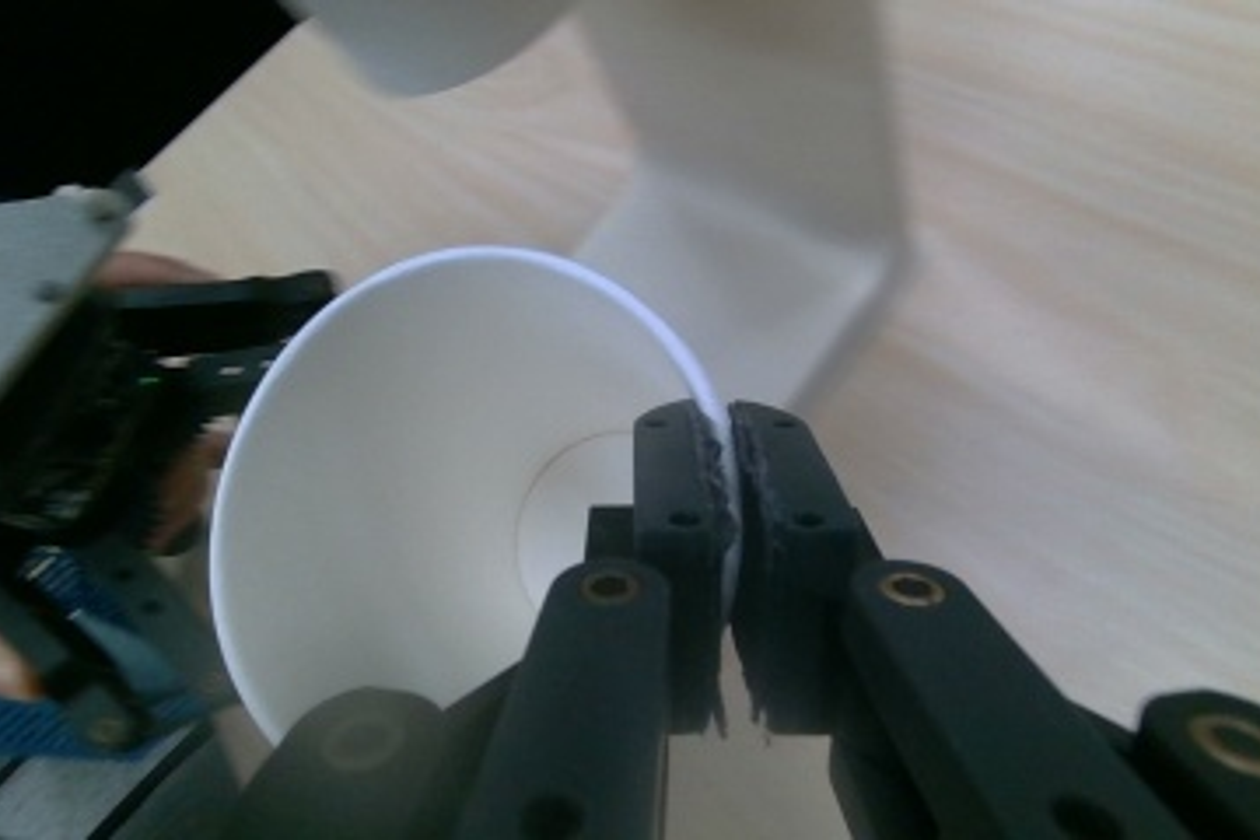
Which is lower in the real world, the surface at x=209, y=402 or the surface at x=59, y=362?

The surface at x=209, y=402.

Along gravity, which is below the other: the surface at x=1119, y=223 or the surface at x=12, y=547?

The surface at x=1119, y=223.

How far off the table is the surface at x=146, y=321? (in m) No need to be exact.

0.09 metres.

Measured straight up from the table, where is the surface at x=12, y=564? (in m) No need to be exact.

0.10 metres.

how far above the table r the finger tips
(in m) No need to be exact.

0.10 metres.

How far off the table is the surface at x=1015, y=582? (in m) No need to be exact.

0.00 metres.

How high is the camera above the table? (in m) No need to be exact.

0.19 metres.

